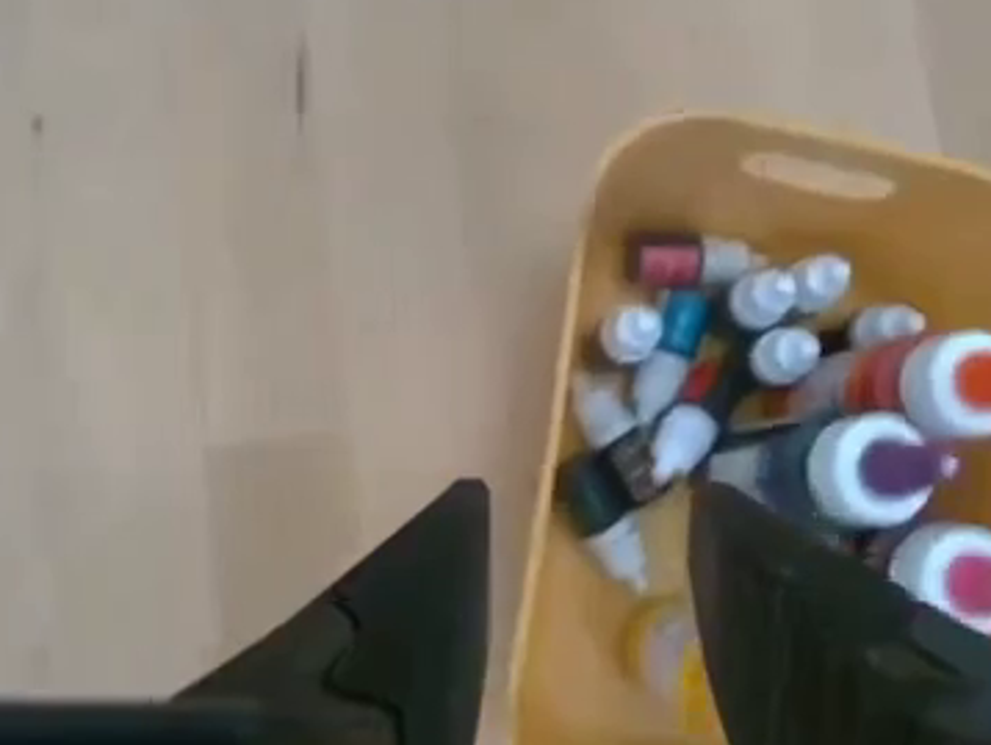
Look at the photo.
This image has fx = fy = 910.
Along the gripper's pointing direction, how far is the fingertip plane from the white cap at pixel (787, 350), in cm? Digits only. 17.2
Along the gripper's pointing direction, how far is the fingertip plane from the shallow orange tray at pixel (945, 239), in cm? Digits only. 18.2
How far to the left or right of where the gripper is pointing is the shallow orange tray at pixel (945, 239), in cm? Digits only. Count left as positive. -12.4
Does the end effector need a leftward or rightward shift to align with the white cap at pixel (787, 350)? right
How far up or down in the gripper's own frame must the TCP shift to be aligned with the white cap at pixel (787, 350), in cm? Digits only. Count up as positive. -3.0
